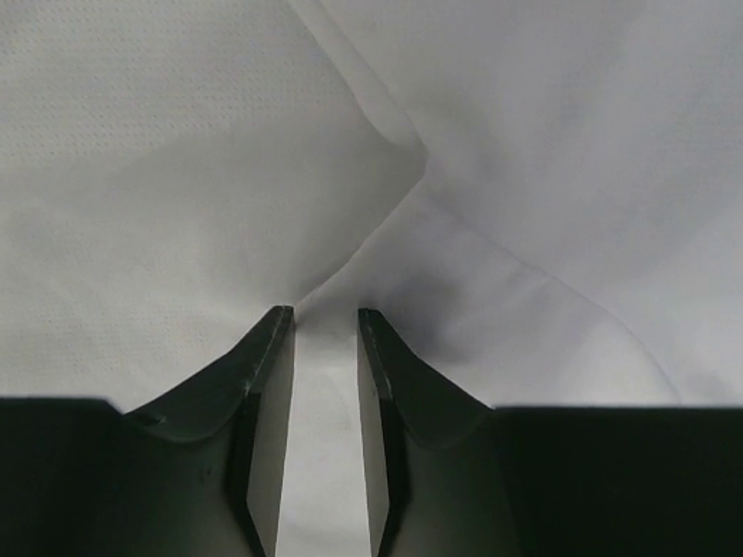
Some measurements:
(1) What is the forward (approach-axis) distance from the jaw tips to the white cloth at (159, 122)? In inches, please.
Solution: 0.8in
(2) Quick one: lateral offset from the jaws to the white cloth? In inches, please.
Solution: 1.4in to the left
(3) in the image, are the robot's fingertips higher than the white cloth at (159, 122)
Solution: no
